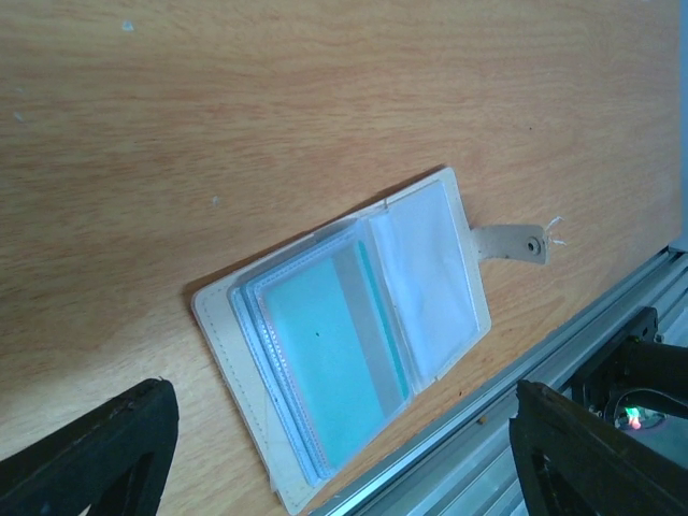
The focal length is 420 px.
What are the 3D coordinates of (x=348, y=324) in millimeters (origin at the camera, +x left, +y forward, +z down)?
(-4, 183, 30)

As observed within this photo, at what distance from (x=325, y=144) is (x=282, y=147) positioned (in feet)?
0.072

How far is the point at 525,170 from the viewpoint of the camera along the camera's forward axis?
0.954ft

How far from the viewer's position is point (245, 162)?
6.30 inches

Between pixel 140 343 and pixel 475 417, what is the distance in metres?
0.234

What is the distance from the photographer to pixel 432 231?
22.2 centimetres

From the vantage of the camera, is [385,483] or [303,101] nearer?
[303,101]

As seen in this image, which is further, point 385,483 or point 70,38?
point 385,483

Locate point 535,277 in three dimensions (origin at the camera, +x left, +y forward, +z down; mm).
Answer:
(-142, 306, 17)

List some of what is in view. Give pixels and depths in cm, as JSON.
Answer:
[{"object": "teal credit card", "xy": [323, 349], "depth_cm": 17.4}]

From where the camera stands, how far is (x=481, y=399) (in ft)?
0.953

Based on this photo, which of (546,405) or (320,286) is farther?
(320,286)

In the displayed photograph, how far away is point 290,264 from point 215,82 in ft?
0.238

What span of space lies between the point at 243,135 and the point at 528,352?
269 mm

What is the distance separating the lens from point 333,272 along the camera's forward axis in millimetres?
178

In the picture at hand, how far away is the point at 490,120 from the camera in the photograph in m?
0.262

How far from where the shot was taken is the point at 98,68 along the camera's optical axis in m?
0.128

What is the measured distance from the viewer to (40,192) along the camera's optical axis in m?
0.120
